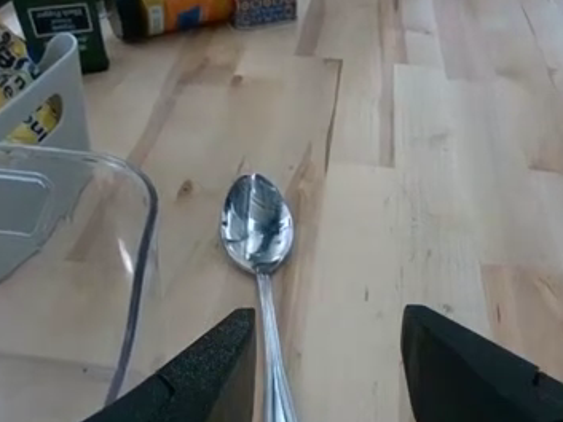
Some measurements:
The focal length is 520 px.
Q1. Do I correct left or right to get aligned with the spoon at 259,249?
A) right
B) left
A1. B

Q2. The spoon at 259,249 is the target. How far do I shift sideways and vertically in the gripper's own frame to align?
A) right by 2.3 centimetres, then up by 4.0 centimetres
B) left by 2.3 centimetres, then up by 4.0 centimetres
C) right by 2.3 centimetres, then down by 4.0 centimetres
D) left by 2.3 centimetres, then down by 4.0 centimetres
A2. D

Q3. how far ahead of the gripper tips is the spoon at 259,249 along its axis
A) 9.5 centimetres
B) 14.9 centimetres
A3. B

